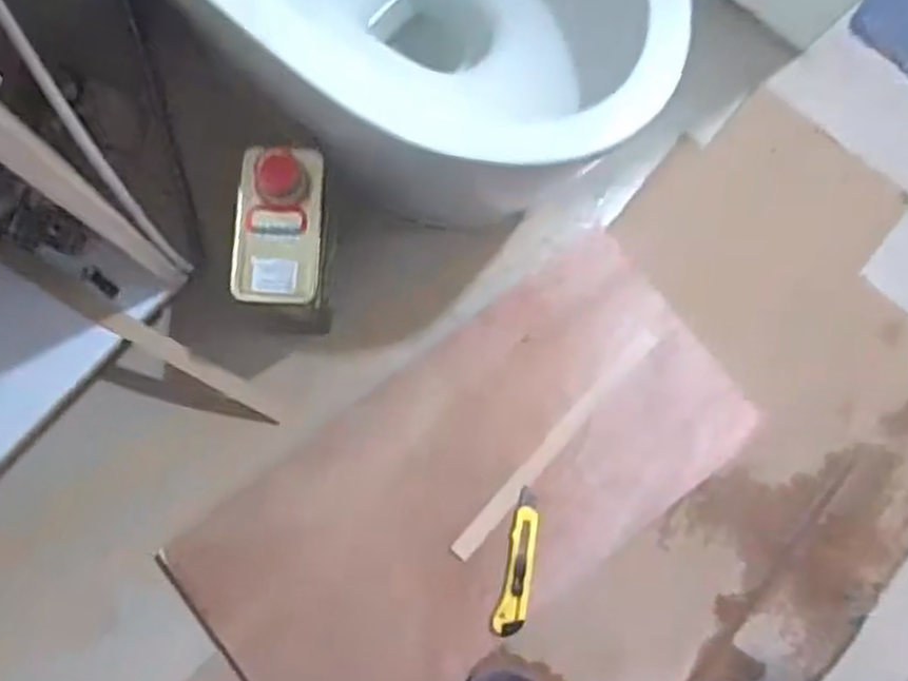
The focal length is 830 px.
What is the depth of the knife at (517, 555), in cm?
98.0
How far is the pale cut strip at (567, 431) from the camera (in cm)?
99.7
